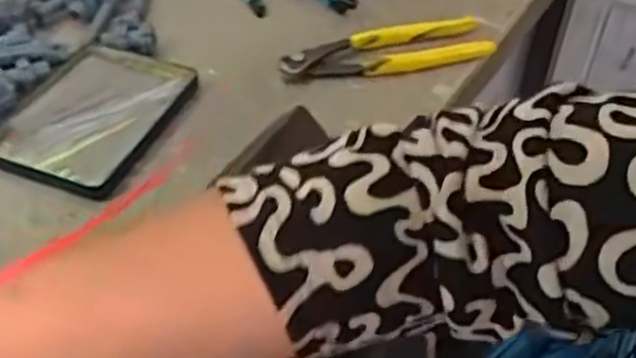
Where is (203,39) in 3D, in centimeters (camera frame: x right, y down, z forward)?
(-9.0, -11.1, 58.3)

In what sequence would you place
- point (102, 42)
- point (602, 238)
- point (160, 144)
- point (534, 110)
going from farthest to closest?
point (102, 42), point (160, 144), point (534, 110), point (602, 238)

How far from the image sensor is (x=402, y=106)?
0.55 metres

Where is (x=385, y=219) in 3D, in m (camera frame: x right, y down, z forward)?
(0.025, 0.015, 0.270)

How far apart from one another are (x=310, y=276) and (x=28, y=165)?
0.917 feet

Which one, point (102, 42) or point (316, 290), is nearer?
point (316, 290)

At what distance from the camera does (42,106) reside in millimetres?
523

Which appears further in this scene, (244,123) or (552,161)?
(244,123)

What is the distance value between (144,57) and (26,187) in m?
0.14

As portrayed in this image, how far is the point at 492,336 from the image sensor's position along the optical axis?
0.961 ft

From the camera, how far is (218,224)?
0.28 m

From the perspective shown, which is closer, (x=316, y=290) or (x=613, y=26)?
(x=316, y=290)

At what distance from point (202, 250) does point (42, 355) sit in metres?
0.07

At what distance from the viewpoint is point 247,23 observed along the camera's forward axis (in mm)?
599

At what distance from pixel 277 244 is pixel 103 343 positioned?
7.4cm

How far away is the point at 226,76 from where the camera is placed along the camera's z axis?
54.3 cm

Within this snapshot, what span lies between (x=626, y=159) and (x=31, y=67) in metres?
0.42

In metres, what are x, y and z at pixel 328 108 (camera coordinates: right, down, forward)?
(0.008, -0.052, 0.542)

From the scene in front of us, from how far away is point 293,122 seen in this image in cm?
48.4

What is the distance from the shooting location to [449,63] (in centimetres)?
55.8

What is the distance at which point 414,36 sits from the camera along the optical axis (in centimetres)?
57.0

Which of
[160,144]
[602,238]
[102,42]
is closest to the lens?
[602,238]
